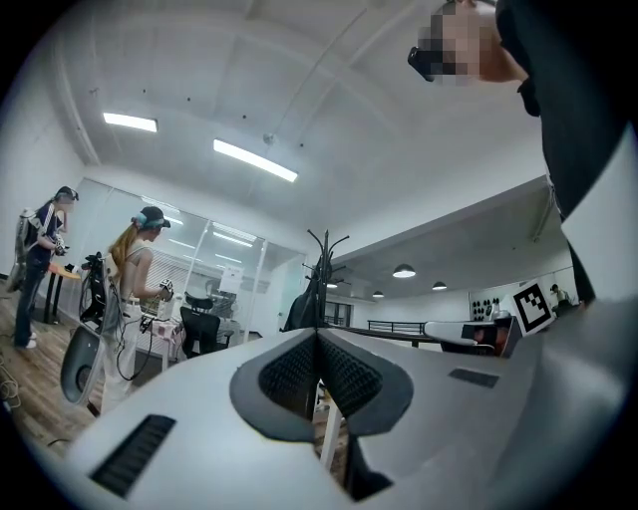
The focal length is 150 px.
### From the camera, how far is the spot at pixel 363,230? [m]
I'd estimate 2.35 meters.

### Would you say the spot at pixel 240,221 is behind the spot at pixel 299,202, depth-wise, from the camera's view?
No

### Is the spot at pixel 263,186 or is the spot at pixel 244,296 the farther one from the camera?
The spot at pixel 263,186 is farther.

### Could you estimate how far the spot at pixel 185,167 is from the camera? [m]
2.09 meters, roughly.

